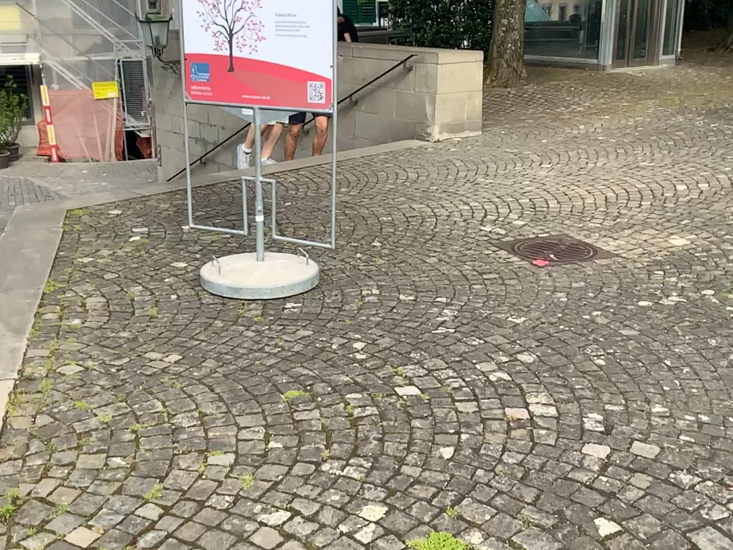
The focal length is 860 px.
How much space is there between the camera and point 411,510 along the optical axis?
2.57 metres

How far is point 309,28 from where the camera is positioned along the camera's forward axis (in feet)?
13.8

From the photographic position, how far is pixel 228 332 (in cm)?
394

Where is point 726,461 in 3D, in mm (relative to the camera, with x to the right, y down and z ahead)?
(1187, 615, 2823)

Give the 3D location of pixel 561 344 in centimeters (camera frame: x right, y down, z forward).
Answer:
(86, 31, 381)

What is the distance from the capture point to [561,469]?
2.79 meters

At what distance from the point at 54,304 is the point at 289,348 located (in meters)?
1.28

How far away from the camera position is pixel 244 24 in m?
4.37

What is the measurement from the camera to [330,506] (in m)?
2.58

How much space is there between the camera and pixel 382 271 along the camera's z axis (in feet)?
15.7

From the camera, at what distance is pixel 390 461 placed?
9.28 feet

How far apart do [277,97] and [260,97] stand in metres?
0.08

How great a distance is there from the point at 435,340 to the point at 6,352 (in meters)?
1.83

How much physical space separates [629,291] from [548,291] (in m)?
0.41

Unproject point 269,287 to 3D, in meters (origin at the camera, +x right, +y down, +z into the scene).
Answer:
(-0.50, 0.07, 4.45)

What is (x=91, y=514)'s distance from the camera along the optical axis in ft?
8.28

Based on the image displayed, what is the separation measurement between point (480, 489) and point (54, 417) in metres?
1.53

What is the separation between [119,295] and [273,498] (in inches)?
81.9
